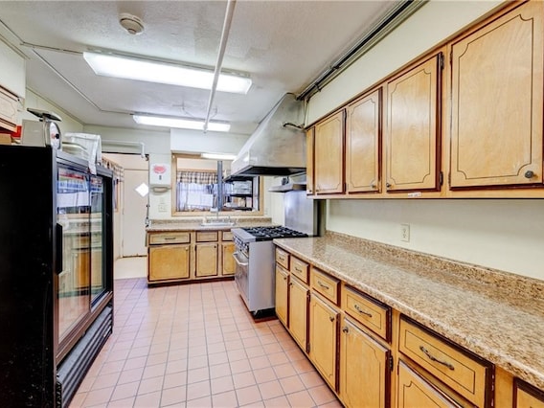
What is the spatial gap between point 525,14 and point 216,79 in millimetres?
2115

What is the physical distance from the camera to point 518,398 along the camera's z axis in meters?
0.71

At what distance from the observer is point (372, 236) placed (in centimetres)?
223

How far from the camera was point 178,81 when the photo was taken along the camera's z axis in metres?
2.52

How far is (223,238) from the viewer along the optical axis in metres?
4.36

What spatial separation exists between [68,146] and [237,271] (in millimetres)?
2350

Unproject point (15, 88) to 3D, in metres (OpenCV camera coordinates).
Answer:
(-2.14, -0.97, 2.33)

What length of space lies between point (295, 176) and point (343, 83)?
5.18 feet

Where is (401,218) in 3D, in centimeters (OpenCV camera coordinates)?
(98, 11, 192)

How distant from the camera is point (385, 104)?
170cm

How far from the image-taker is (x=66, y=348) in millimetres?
1734

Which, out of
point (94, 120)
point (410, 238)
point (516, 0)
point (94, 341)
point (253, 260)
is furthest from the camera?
point (94, 120)

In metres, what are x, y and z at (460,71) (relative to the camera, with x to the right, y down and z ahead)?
(0.89, -0.63, 1.20)

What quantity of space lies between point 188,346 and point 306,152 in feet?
7.52

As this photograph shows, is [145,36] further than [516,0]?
Yes

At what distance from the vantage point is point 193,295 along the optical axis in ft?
12.2

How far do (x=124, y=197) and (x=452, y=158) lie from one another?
6389 millimetres

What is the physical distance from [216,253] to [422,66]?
3.72 metres

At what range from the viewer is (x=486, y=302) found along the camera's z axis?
3.59 feet

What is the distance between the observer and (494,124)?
105 centimetres

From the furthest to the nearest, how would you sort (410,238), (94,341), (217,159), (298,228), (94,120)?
1. (217,159)
2. (94,120)
3. (298,228)
4. (94,341)
5. (410,238)

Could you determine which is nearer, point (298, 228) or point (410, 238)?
point (410, 238)

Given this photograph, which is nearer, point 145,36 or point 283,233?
point 145,36
